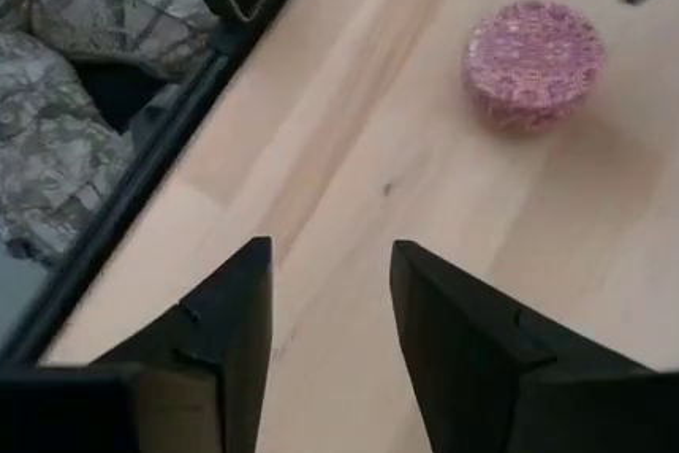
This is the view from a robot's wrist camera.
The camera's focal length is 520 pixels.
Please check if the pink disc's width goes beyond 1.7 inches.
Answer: Yes
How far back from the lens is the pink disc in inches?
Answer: 10.2
